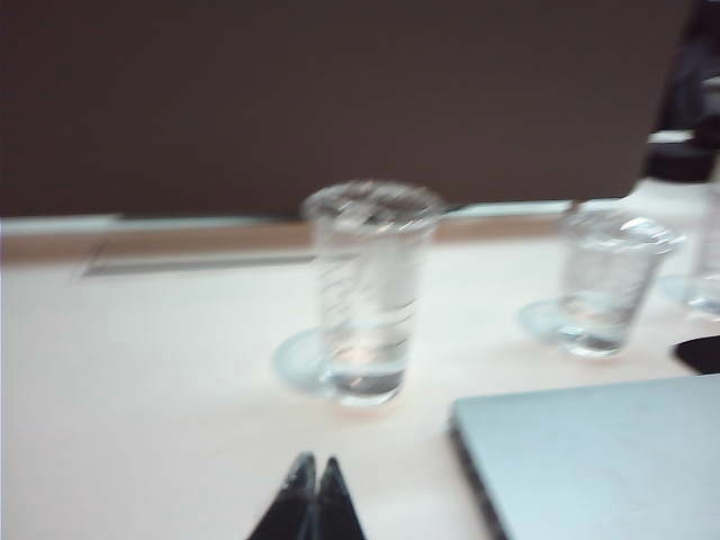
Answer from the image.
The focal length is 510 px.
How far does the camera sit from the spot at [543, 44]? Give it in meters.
0.688 m.

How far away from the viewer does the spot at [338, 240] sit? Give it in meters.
0.321 m.

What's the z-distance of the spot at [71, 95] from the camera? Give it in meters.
0.584 m.

